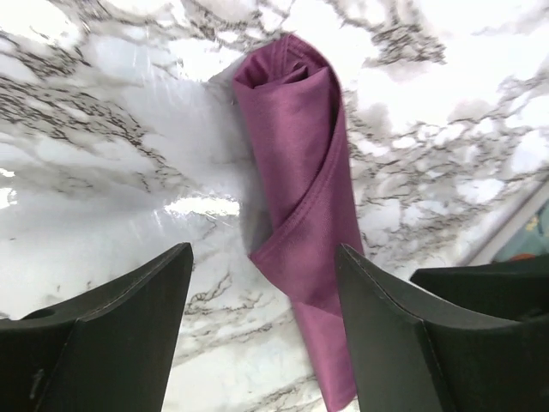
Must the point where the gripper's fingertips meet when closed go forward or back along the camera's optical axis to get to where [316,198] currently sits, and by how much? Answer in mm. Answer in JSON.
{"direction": "forward", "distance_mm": 25}

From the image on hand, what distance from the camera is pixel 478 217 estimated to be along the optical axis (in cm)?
32.5

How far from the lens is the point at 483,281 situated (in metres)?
0.20

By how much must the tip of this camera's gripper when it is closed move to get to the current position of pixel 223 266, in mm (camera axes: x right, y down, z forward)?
(-26, 15, 55)

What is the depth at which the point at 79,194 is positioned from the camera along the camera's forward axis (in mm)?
153

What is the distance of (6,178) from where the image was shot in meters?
0.14

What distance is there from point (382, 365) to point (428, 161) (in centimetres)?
21.2

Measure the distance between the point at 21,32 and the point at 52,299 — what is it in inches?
4.64

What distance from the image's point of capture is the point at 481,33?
0.783 ft

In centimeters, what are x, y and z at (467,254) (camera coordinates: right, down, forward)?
(19.5, 4.5, 34.0)

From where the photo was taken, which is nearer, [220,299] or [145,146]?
[145,146]

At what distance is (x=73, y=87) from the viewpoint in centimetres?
13.8

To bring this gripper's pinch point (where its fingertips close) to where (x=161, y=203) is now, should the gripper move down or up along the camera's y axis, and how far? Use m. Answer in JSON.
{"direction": "up", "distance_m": 0.022}

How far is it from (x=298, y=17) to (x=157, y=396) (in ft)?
0.59

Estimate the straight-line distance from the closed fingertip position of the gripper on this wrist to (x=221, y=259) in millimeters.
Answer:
60

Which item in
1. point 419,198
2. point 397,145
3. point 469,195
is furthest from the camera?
point 469,195

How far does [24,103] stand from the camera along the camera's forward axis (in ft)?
0.43

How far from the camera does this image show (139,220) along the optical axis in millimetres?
170

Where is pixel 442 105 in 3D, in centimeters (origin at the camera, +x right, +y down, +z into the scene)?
(12.2, -7.7, 24.6)

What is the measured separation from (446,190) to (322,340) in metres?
0.16

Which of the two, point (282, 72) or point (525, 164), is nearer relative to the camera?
point (282, 72)

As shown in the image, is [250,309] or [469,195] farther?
[469,195]

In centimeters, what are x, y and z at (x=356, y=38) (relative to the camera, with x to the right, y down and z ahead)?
(4.6, -9.9, 19.2)

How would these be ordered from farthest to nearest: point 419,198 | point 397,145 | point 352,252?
point 419,198 → point 397,145 → point 352,252

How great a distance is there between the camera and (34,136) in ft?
0.45

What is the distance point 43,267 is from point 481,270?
0.24 meters

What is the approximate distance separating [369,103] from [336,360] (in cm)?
18.9
